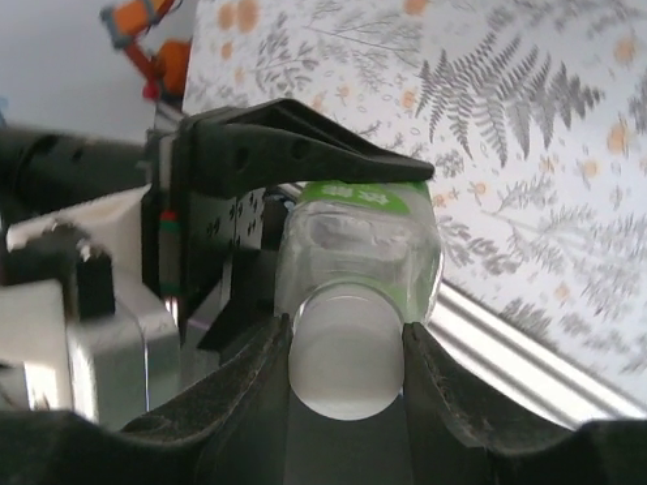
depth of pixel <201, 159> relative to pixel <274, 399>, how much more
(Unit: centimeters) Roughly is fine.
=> It's 5 centimeters deeper.
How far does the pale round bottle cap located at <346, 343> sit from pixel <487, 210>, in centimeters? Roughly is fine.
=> About 33 centimeters, straight-line.
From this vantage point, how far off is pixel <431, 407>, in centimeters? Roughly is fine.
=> Looks like 9 centimeters.
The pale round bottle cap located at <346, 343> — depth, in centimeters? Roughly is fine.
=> Roughly 13 centimeters.
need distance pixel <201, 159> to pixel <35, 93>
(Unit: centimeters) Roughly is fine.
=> Somewhere around 61 centimeters.
